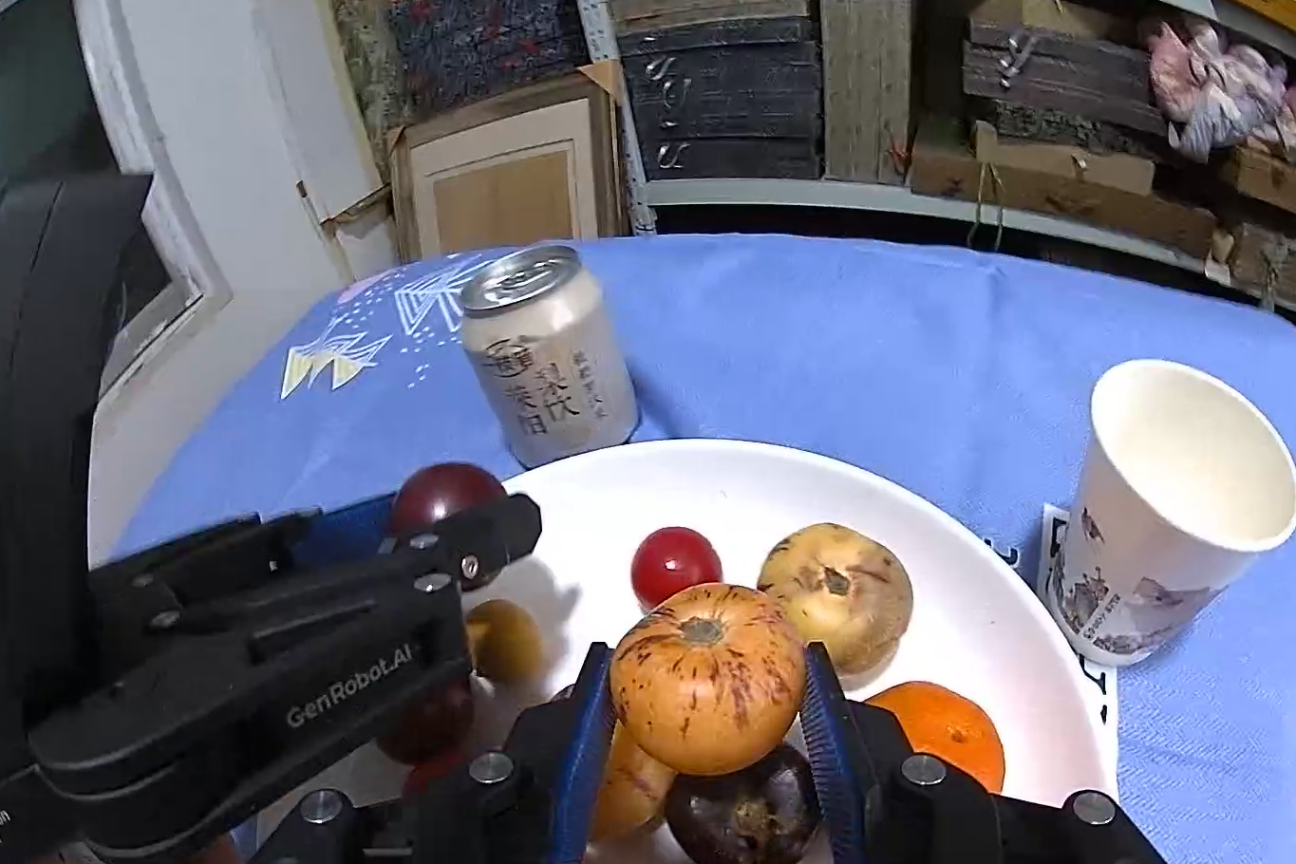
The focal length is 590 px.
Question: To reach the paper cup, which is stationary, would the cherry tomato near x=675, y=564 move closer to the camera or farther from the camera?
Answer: closer

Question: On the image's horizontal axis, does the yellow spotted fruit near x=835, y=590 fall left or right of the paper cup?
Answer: left

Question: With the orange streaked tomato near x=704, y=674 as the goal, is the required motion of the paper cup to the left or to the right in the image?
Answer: left

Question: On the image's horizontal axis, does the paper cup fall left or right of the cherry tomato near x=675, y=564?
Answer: right

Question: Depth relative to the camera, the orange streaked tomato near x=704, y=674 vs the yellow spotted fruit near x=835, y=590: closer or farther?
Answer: closer

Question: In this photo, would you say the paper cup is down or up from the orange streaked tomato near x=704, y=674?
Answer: up

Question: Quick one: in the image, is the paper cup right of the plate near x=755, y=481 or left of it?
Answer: right

